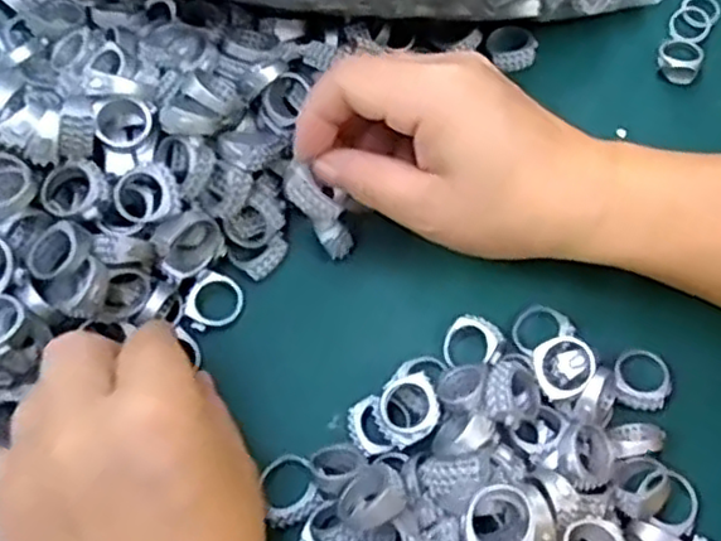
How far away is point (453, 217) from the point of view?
0.29 meters

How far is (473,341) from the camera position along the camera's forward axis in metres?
0.34

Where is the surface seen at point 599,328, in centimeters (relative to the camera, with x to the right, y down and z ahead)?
(10.1, 2.4, 32.7)

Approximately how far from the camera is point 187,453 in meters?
0.26

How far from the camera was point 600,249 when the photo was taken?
0.29 m

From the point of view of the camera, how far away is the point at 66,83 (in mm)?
346

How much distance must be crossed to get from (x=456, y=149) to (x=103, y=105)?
14.1 cm

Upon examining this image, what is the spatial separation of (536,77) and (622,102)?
44 millimetres

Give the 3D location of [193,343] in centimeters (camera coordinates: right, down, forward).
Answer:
(-6.6, 2.9, 35.5)

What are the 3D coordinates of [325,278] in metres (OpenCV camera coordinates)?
(-0.013, 0.003, 0.359)

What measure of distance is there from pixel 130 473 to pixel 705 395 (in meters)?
0.21

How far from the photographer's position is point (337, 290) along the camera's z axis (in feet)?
1.17

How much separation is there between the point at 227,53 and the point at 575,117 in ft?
0.53

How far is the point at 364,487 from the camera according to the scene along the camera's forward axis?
30.8 centimetres

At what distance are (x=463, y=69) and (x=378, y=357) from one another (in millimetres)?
128

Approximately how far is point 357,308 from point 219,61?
0.12 m

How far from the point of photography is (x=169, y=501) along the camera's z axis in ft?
0.82

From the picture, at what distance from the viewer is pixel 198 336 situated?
356 mm
